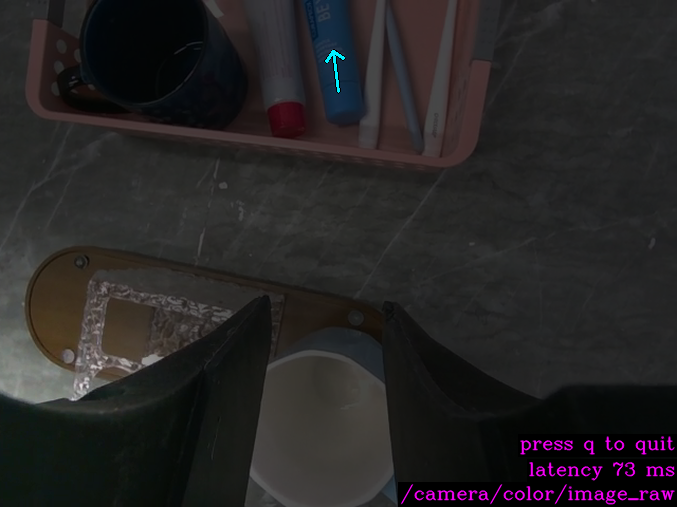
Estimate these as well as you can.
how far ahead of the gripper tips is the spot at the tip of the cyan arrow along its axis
about 0.242 m
